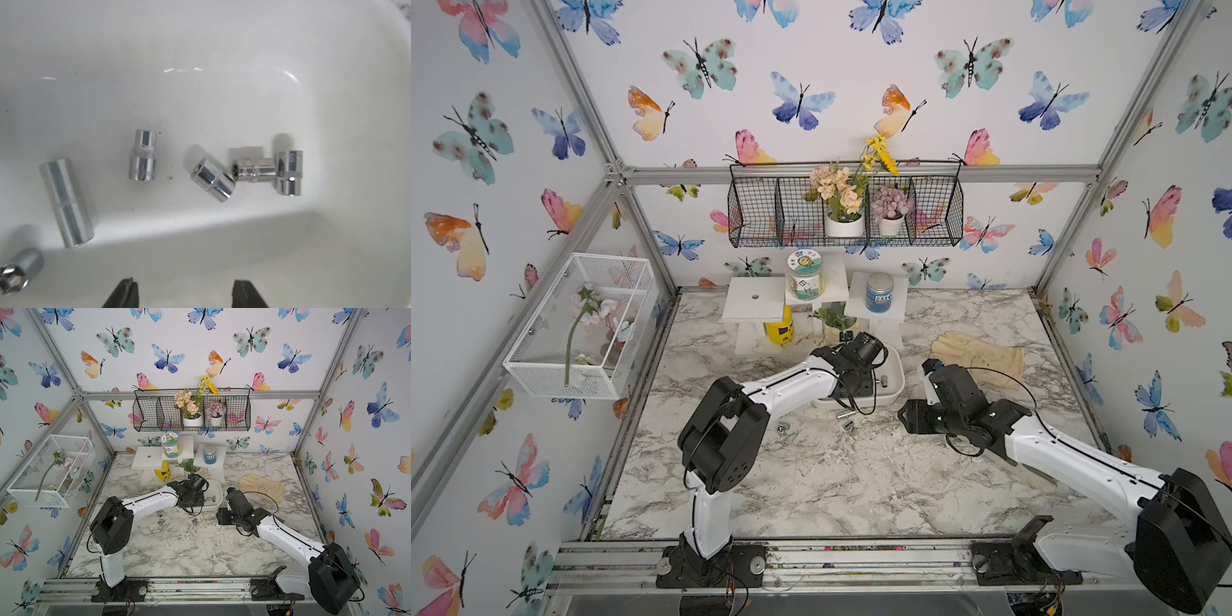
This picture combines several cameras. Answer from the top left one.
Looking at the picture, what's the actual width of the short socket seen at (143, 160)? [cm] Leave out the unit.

1.6

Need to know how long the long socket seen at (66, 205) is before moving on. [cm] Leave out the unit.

4.9

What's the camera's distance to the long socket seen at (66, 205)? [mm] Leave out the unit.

134

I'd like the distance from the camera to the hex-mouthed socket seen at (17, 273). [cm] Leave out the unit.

13.1

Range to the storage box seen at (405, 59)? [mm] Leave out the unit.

108

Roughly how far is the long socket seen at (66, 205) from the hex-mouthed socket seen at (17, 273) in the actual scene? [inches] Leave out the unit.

1.8

